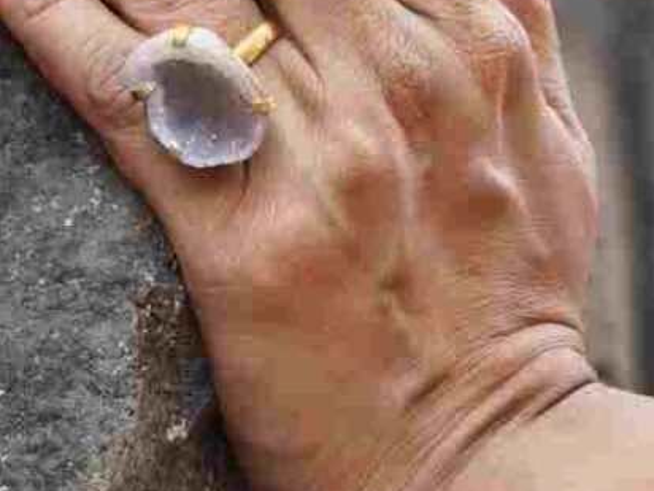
How much distance separates the camera from the ring? No need to be exact. 543 millimetres
Work out how far the surface at (142, 61) is from the camera's viewpoint. No need to be exact. 539 millimetres
the depth at the surface at (318, 401)? No need to be exact. 546 millimetres
